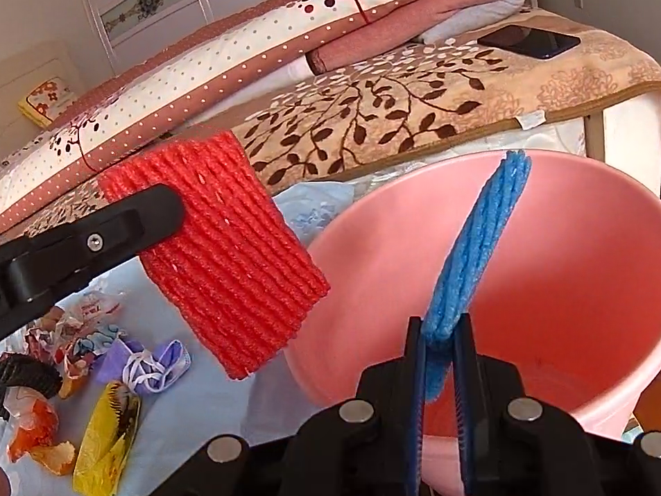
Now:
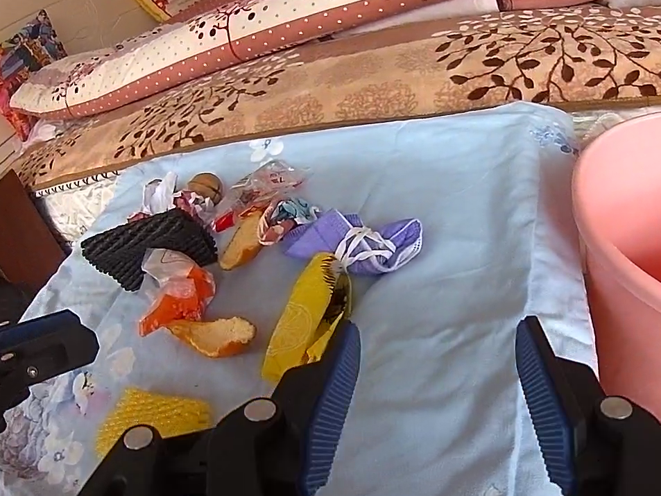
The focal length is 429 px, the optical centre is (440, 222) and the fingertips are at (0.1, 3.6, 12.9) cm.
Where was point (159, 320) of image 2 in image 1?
[21, 448]
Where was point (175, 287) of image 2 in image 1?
[23, 421]
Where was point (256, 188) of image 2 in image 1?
[72, 323]
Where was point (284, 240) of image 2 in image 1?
[92, 370]
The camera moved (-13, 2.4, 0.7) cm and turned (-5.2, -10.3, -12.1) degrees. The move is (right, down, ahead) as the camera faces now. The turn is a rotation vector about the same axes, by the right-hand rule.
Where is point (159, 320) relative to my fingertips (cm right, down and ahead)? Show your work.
Match in image 1: (21, 448)
Lens distortion: too large to triangulate
Depth by eye ≈ 22.8 cm
Right of the camera ≈ -18.1 cm
Down from the camera ≈ 6.3 cm
From the fingertips = (right, down, depth) - fingertips = (-18.1, 6.3, 22.8) - (0.1, 3.6, 12.9) = (-18.2, 2.7, 9.9) cm
If I closed now, would that point be between the fingertips? no
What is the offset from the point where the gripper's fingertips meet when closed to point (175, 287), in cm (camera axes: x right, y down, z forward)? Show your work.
Match in image 1: (23, 421)
Lens distortion: too large to triangulate
Depth by eye ≈ 23.4 cm
Right of the camera ≈ -16.9 cm
Down from the camera ≈ 4.2 cm
From the fingertips = (right, down, depth) - fingertips = (-16.9, 4.2, 23.4) - (0.1, 3.6, 12.9) = (-17.0, 0.6, 10.5) cm
If I closed now, would that point be between the fingertips? no
